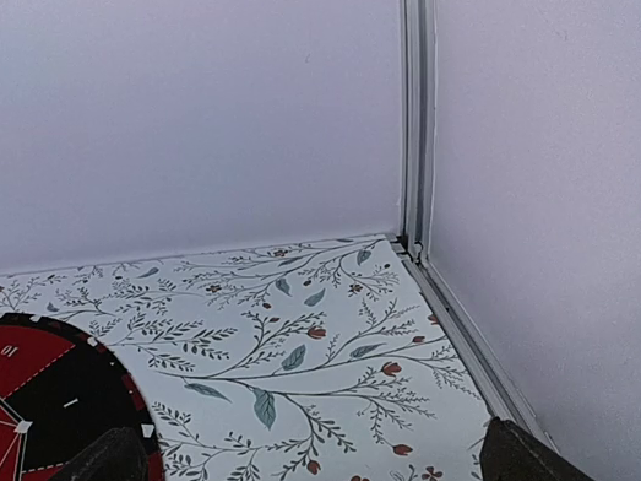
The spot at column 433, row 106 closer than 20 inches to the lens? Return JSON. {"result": true}
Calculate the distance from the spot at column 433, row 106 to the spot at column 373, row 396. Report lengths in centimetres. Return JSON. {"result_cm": 31.1}
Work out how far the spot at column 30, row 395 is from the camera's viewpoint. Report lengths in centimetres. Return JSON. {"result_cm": 27.0}
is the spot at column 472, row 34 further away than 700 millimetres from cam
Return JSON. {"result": false}
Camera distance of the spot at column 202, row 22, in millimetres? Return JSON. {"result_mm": 381}
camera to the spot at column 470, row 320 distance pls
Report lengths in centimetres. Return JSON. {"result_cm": 36.3}
